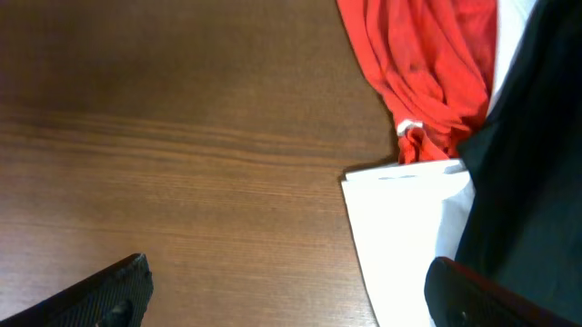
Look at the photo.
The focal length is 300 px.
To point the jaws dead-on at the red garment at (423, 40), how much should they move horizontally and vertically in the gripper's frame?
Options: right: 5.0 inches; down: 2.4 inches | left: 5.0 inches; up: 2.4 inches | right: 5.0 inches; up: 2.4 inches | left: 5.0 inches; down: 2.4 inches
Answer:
right: 5.0 inches; up: 2.4 inches
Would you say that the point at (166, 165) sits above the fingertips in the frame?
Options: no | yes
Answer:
yes
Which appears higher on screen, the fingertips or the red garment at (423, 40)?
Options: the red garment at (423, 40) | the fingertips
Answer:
the red garment at (423, 40)
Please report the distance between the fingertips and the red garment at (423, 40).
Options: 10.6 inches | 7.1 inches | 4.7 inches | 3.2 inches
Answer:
10.6 inches
